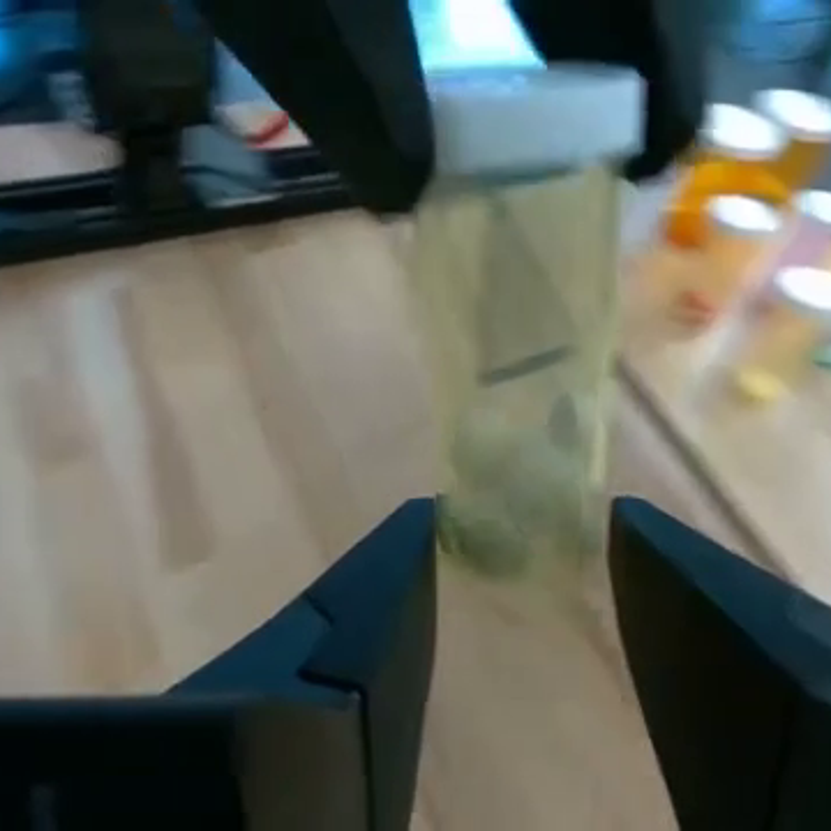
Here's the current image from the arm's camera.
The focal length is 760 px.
the white cap near column 522, row 118 relative to the jaws, all three axes please Answer: left by 0.6 cm; up by 5.6 cm; back by 2.3 cm
